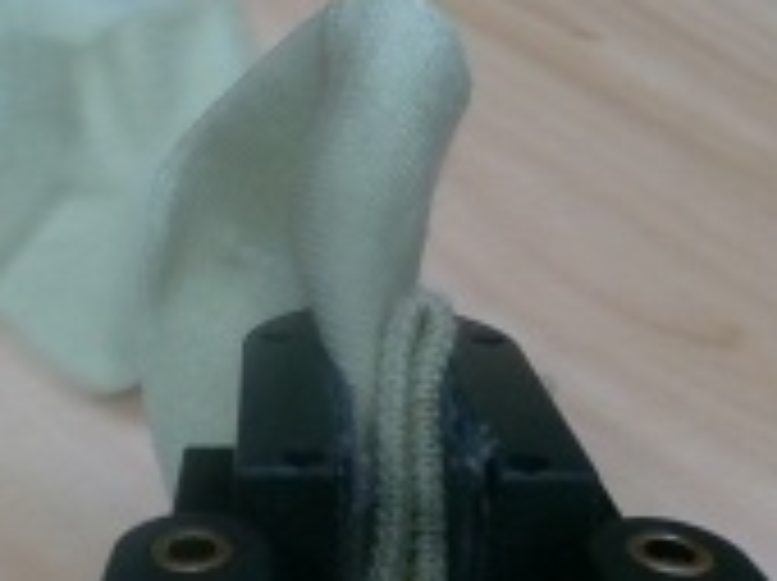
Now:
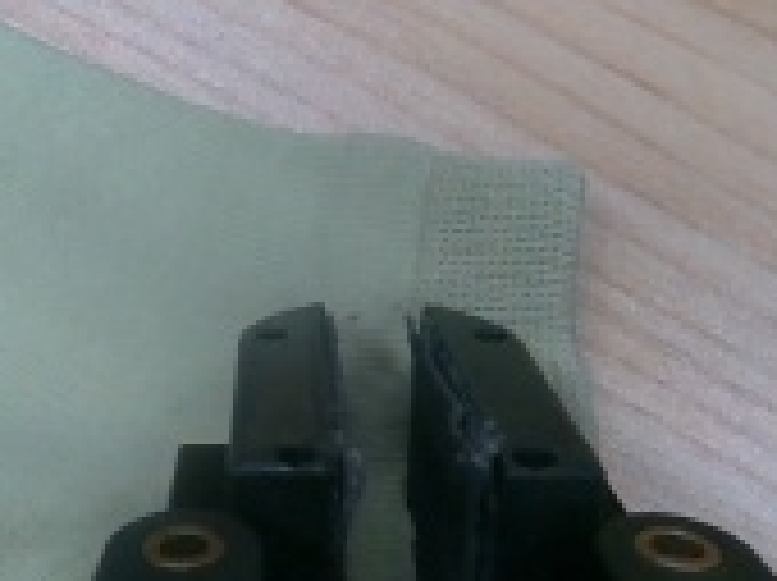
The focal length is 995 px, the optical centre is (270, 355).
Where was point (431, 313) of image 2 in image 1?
moved
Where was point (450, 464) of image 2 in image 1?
on the gripper
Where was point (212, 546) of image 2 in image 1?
on the gripper
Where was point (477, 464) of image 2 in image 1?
on the gripper
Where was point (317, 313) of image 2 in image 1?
moved
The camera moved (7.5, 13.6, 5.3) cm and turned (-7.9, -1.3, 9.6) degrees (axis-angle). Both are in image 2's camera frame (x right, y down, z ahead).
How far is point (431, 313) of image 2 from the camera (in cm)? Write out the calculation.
In image 1: it moved, so can't triangulate
Depth ≈ 9.5 cm
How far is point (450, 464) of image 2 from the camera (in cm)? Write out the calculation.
In image 1: it moves with the camera, so can't triangulate
Depth ≈ 8.1 cm
